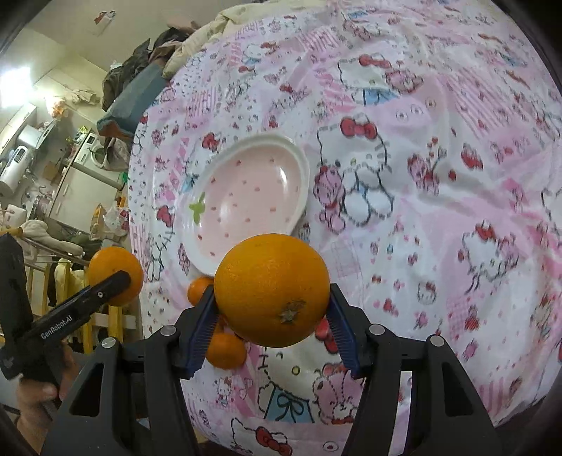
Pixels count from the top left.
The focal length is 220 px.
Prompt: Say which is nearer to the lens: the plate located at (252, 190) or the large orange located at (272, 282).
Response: large orange

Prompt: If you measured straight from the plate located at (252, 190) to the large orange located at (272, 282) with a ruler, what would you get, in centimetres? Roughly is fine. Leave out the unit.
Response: 21

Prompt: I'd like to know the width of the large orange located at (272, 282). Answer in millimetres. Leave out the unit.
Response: 56

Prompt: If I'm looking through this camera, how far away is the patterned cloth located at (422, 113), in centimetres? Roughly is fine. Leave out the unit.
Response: 18

